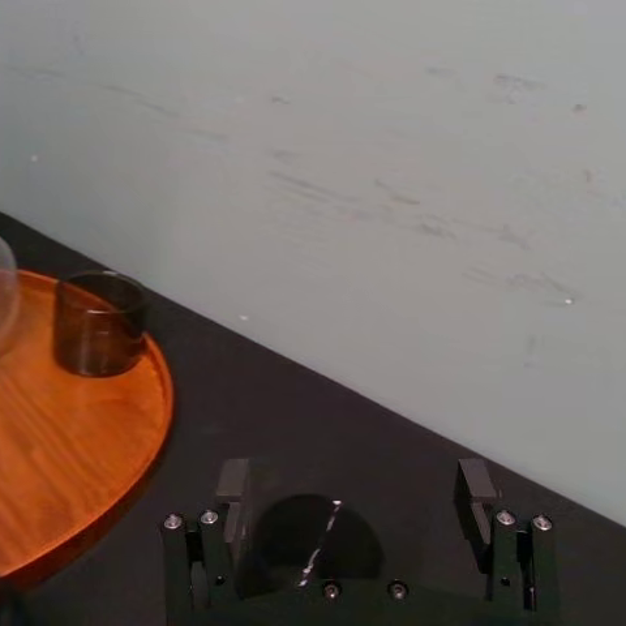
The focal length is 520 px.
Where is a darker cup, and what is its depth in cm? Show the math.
Pixel: (107, 299)
Edge pixels: (100, 271), (100, 376)
Apparent size = 376 - 271 = 105 px
Actual size ~ 8.3 cm
Depth = focal length * actual size / apparent size = 520 * 8.3 / 105 = 41.1 cm
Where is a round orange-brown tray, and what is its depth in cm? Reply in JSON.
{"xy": [35, 453], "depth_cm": 31.2}
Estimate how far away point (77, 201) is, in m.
0.554
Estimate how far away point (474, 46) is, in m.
0.369
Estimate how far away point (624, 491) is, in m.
0.430
